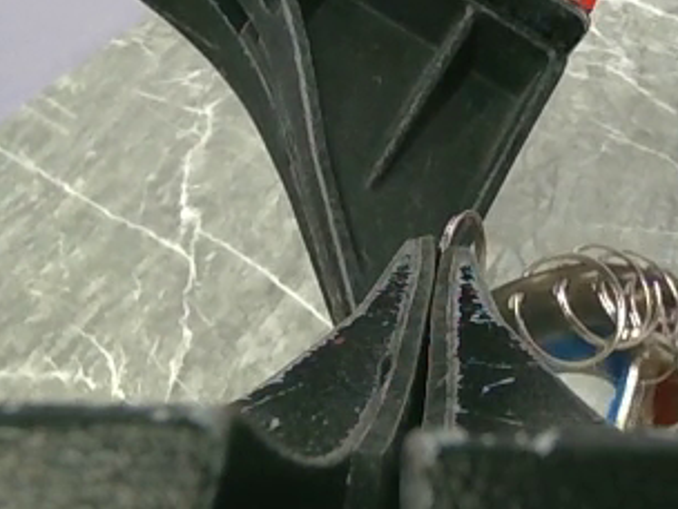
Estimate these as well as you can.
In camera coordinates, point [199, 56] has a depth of 0.81 m.
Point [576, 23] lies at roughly 0.18 m from the camera.
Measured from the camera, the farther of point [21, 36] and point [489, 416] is point [21, 36].
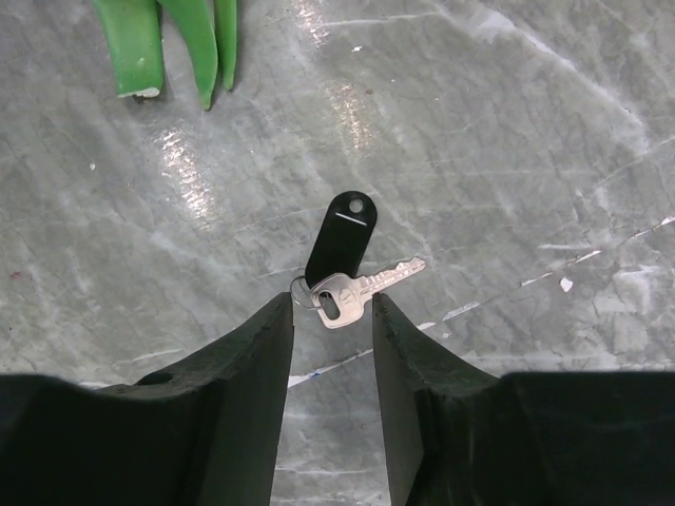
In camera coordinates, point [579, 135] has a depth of 0.18 m.
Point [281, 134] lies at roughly 0.18 m from the camera.
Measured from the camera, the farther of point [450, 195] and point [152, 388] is point [450, 195].
